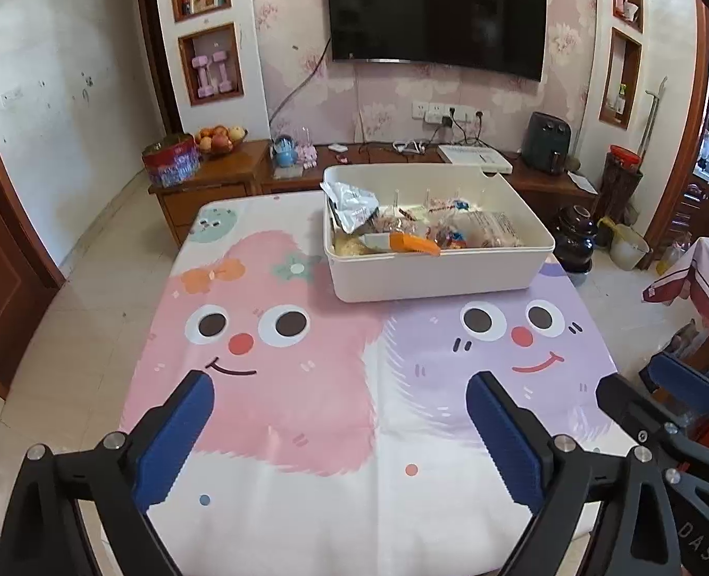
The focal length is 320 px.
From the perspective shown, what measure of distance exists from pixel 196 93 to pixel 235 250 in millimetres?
1271

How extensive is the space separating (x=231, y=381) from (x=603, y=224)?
6.281 feet

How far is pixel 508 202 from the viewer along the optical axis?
48.8cm

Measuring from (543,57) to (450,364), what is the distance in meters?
1.78

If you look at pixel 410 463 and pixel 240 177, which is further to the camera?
pixel 240 177

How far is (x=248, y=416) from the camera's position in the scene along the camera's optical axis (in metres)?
0.32

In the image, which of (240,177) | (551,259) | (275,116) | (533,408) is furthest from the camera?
(275,116)

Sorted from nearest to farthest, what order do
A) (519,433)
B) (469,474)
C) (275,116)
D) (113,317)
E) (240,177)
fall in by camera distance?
(519,433)
(469,474)
(240,177)
(113,317)
(275,116)

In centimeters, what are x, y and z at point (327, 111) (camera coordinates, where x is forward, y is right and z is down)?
(143.7, -12.5, -89.0)

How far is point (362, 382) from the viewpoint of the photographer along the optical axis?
34.7cm

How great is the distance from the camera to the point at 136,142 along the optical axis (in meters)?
2.12

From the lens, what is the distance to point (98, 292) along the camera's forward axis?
137.7 cm

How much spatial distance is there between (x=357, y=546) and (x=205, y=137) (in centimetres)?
149.5

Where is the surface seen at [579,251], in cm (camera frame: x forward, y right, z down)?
(123.5, 106.3, -16.7)

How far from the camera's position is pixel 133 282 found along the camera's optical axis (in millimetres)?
1423

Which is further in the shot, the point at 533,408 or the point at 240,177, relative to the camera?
the point at 240,177

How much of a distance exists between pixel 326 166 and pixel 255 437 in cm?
129.9

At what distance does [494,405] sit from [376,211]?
0.41 meters

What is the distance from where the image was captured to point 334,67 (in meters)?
1.27

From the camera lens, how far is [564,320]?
1.289 ft

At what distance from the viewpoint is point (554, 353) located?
35.7cm

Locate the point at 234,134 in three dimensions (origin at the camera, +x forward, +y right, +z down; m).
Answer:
(1.241, -0.528, -0.686)

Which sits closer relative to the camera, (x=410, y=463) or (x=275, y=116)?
(x=410, y=463)
